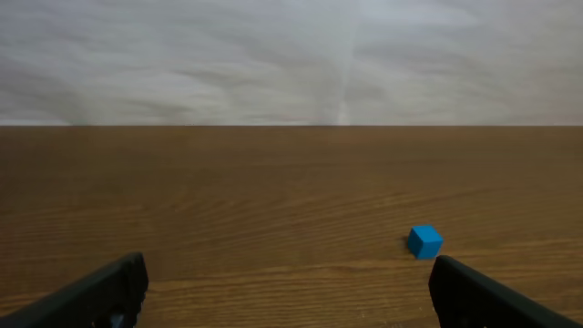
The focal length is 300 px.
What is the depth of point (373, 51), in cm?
61.8
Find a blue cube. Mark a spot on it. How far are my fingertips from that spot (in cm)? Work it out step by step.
Where the fingertips would meet: at (285, 274), depth ≈ 9.6 cm
Blue cube: at (425, 240), depth ≈ 33.5 cm
Forward = object depth - fingertip depth = 33.5 - 9.6 = 23.9 cm
Right of the fingertips ≈ 16.0 cm
Down from the fingertips ≈ 5.1 cm
Total distance = sqrt(forward^2 + right^2 + down^2) = sqrt(23.9^2 + 16.0^2 + 5.1^2) = 29.2 cm
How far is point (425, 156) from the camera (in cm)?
58.8
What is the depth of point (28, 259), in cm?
30.8
